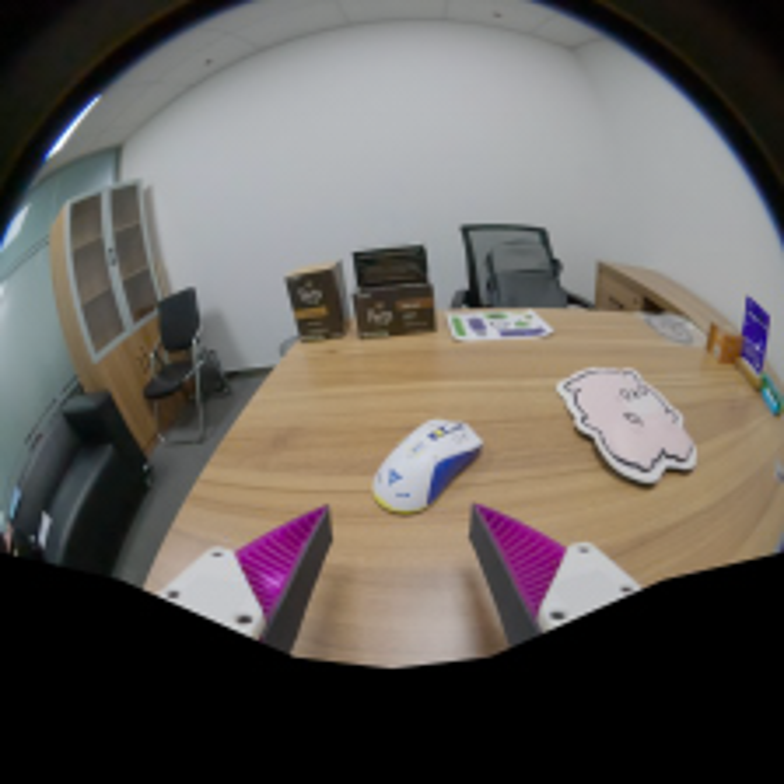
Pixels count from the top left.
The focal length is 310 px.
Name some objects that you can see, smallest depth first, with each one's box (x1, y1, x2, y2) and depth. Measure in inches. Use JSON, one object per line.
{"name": "pink cartoon mouse pad", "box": [556, 368, 696, 483], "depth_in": 10.5}
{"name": "white and blue computer mouse", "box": [374, 420, 483, 514], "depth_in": 10.6}
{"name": "brown cardboard box", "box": [354, 284, 438, 340], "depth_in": 21.8}
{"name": "brown cardboard box", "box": [287, 262, 350, 340], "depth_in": 22.0}
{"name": "colorful paper sheet", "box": [448, 312, 553, 340], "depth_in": 23.4}
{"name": "black chair", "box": [452, 224, 592, 308], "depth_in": 44.1}
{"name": "black chair", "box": [144, 287, 231, 444], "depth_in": 62.7}

